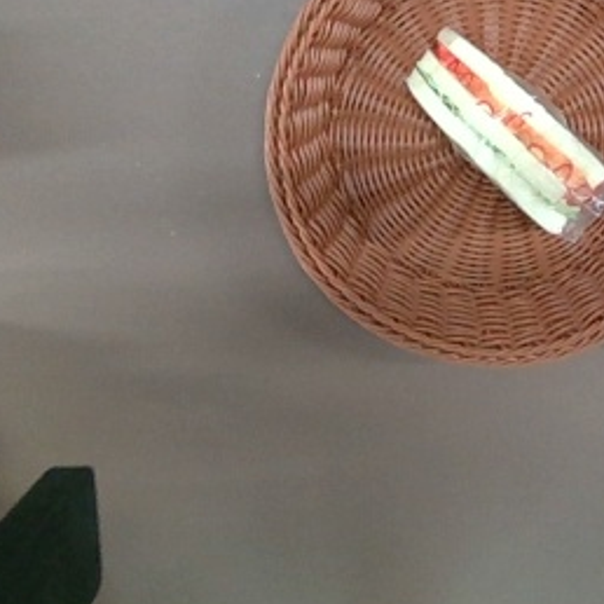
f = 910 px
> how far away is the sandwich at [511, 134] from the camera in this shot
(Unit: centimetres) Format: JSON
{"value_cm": 52.2}
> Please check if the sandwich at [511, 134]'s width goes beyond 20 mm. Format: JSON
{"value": true}
